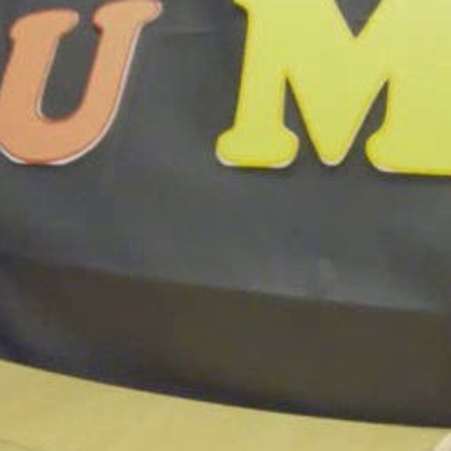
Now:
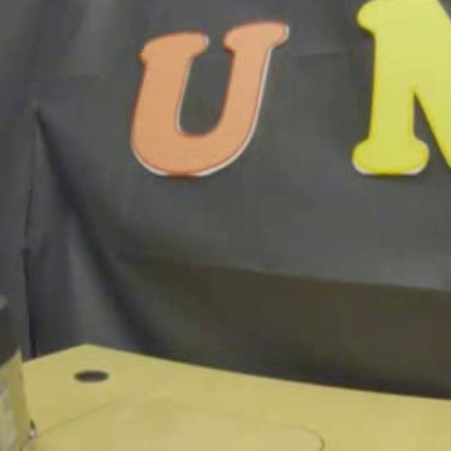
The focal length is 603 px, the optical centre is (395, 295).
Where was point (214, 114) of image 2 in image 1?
[76, 96]
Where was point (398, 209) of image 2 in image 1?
[266, 206]
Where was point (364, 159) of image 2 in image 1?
[228, 150]
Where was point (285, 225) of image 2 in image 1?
[141, 222]
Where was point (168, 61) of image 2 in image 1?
[36, 39]
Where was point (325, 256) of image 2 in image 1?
[182, 257]
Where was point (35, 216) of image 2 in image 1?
out of view
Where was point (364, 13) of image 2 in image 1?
out of view
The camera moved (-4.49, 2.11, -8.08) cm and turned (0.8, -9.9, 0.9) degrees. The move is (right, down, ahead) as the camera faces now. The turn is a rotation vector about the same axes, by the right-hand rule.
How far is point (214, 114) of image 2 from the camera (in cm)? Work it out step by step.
Same point in image 1: (76, 96)
Lens distortion: too large to triangulate
Depth ≈ 91.5 cm
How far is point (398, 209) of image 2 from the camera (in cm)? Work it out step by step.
Same point in image 1: (266, 206)
Lens distortion: too large to triangulate
Depth ≈ 81.7 cm
